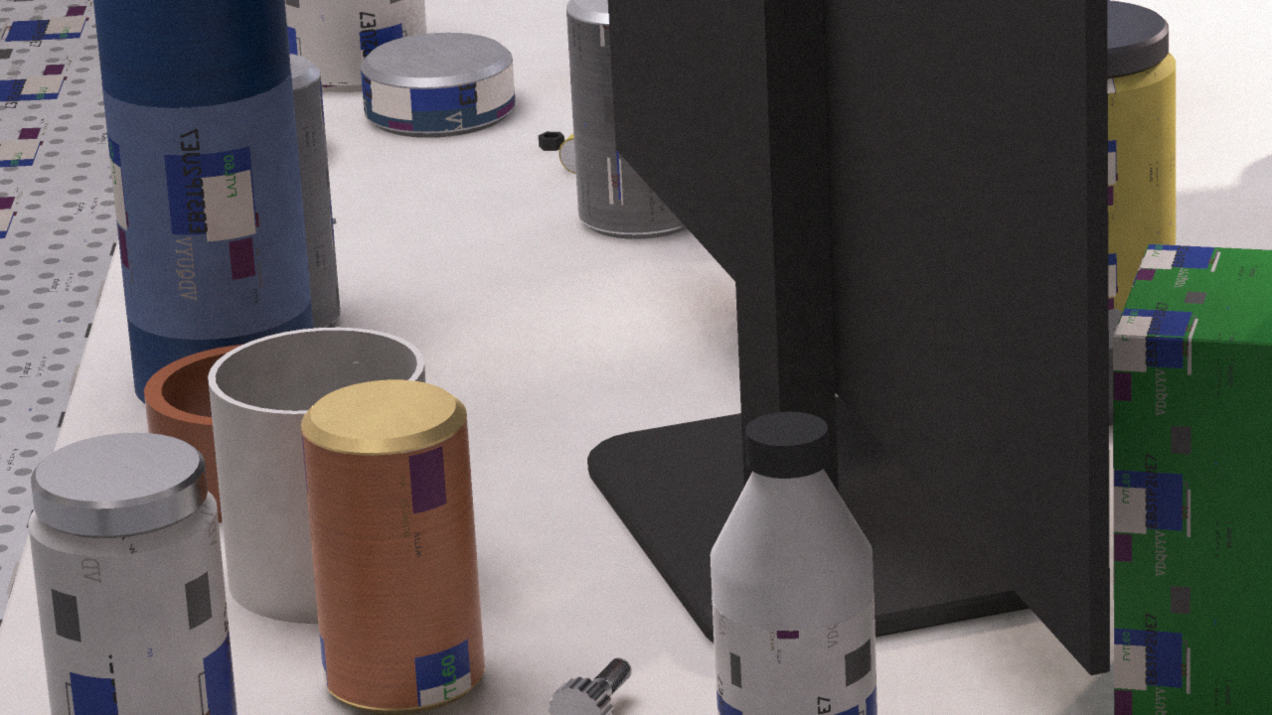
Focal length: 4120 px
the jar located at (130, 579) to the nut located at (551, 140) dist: 0.8 m.
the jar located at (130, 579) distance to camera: 1.5 m.
